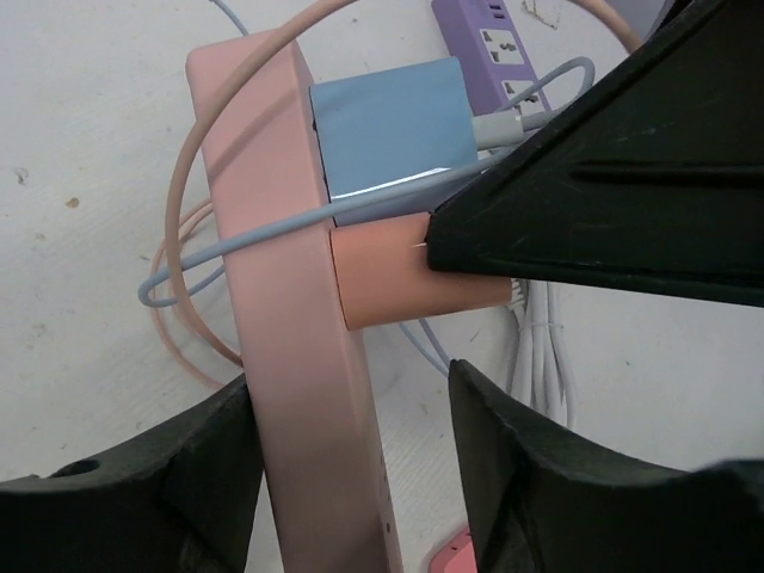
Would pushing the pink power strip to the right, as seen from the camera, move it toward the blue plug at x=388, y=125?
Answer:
yes
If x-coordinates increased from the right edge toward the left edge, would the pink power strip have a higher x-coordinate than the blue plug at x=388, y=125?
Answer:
yes
